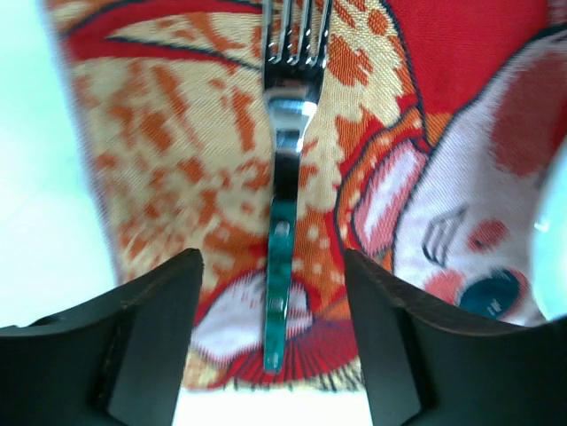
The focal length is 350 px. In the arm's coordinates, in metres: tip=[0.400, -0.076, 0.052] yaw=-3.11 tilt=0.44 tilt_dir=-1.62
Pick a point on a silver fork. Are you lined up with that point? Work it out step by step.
Silver fork: at (292, 75)
Where the gripper would land: (272, 241)
Error right in the picture ~ 0.009 m
Error up in the picture ~ 0.071 m
Picture right, in the arm's axes = (cos(yaw), sin(yaw)) = (cos(-3.11), sin(-3.11)) = (-1.000, -0.032)
Picture up, in the arm's axes = (-sin(yaw), cos(yaw)) = (0.032, -1.000)
Move = error right * picture right + error up * picture up = 0.009 * (-1.000, -0.032) + 0.071 * (0.032, -1.000) = (-0.007, -0.071) m
Goal = tip + move = (0.400, -0.076) + (-0.007, -0.071) = (0.393, -0.147) m
Distance to move = sqrt((-0.007)**2 + (-0.071)**2) = 0.071 m
Lined up (within 0.02 m)? 0.071 >= 0.02, so no
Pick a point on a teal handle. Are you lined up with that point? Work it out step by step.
Teal handle: at (284, 209)
Where the gripper would land: (272, 241)
Error right in the picture ~ 0.006 m
Error up in the picture ~ 0.017 m
Picture right, in the arm's axes = (cos(yaw), sin(yaw)) = (cos(-3.11), sin(-3.11)) = (-1.000, -0.032)
Picture up, in the arm's axes = (-sin(yaw), cos(yaw)) = (0.032, -1.000)
Move = error right * picture right + error up * picture up = 0.006 * (-1.000, -0.032) + 0.017 * (0.032, -1.000) = (-0.005, -0.017) m
Goal = tip + move = (0.400, -0.076) + (-0.005, -0.017) = (0.395, -0.093) m
Distance to move = sqrt((-0.005)**2 + (-0.017)**2) = 0.018 m
Lined up (within 0.02 m)? 0.018 < 0.02, so yes
